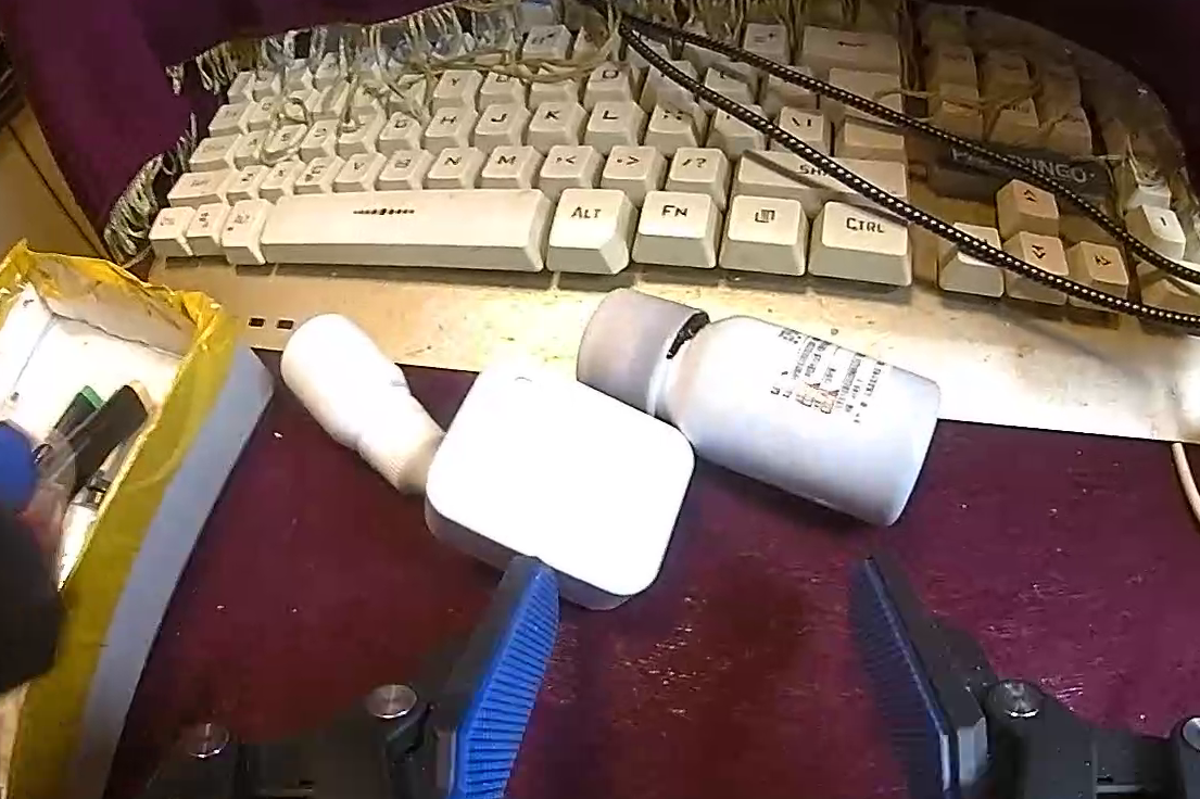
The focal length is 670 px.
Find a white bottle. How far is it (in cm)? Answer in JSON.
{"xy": [822, 421], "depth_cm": 12.7}
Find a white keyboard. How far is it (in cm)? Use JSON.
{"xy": [460, 211], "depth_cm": 17.8}
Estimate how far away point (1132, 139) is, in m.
0.170
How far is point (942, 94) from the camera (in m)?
0.181
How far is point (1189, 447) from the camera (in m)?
0.149
